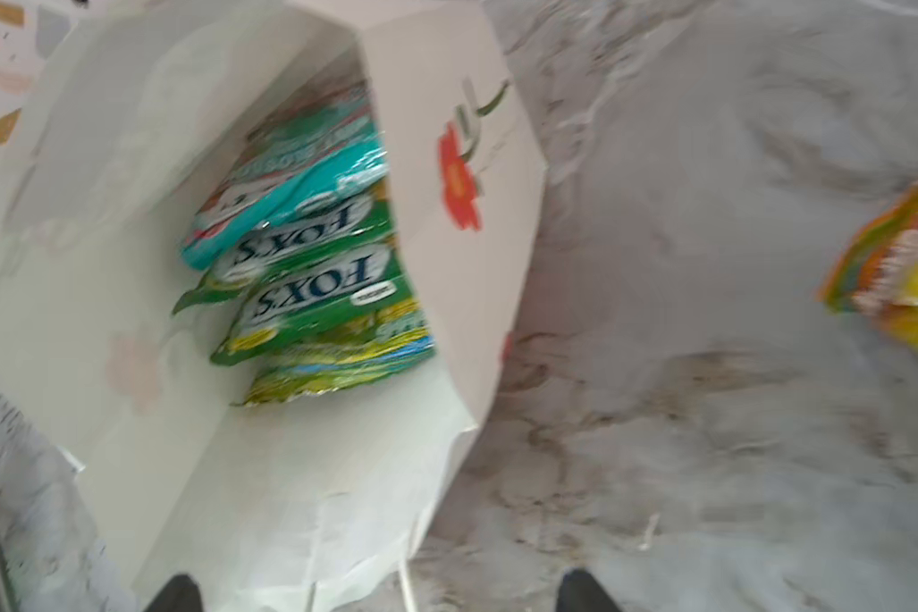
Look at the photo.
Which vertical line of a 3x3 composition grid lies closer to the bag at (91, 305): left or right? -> left
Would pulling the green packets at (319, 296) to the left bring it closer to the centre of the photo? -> no
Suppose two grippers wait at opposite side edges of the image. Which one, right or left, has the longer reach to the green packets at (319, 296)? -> right
